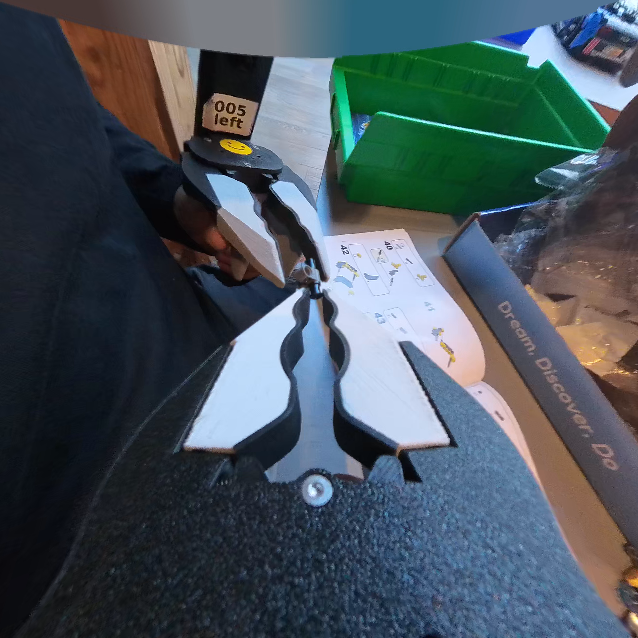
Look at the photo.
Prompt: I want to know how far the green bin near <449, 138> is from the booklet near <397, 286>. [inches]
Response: I'd say 5.6in.

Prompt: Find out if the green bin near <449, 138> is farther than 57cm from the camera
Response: no

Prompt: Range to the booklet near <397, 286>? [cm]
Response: Depth: 26.7cm.

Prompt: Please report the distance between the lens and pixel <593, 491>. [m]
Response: Its depth is about 0.224m.

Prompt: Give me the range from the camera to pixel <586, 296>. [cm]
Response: Pixel <586, 296> sits about 23.7cm away.

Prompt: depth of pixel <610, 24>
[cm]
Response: Around 44.3cm.

